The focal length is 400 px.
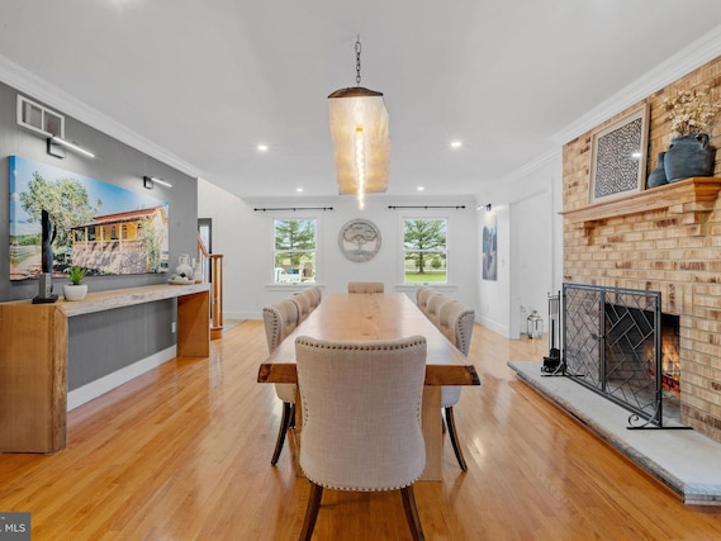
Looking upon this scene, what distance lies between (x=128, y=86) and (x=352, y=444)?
9.30 ft

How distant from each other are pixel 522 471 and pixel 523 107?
2650 mm

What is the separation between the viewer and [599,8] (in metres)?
1.97

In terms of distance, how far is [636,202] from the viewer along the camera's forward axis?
2.86m

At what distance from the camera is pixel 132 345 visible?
13.1 ft

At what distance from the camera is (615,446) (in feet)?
8.24

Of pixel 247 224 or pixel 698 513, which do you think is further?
pixel 247 224

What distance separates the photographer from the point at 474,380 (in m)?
1.57

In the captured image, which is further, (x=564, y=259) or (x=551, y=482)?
(x=564, y=259)

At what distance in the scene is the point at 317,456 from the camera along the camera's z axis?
4.94ft

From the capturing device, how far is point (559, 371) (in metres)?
3.77

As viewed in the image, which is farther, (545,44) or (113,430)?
(113,430)

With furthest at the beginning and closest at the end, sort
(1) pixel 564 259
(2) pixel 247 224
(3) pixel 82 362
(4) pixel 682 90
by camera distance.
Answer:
(2) pixel 247 224 → (1) pixel 564 259 → (3) pixel 82 362 → (4) pixel 682 90

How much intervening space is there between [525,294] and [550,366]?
2637 millimetres

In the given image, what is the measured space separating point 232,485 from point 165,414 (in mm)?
1286

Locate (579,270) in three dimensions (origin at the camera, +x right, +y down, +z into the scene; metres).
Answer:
(2.03, 0.00, 3.77)

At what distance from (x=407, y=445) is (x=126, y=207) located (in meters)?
3.63

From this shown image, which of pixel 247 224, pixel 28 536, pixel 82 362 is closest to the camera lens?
pixel 28 536

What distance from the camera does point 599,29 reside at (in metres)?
2.16

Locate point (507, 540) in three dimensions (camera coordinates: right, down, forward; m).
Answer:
(0.62, 1.15, 1.72)

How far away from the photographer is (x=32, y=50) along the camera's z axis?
2.28 meters

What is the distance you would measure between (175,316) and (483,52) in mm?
4349

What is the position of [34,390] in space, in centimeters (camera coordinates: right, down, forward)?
(-200, 74, 239)
